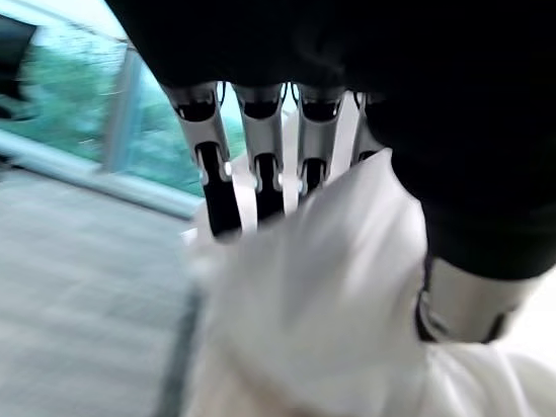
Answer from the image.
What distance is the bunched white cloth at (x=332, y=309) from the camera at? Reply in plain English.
The bunched white cloth at (x=332, y=309) is at a depth of 10.8 centimeters.

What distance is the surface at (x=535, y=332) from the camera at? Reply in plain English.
The surface at (x=535, y=332) is at a depth of 13.5 centimeters.

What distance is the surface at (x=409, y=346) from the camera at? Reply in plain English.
The surface at (x=409, y=346) is at a depth of 10.4 centimeters.

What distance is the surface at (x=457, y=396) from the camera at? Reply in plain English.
The surface at (x=457, y=396) is at a depth of 10.5 centimeters.

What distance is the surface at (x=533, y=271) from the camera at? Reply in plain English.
The surface at (x=533, y=271) is at a depth of 7.2 centimeters.

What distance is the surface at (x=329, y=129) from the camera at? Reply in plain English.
The surface at (x=329, y=129) is at a depth of 12.4 centimeters.

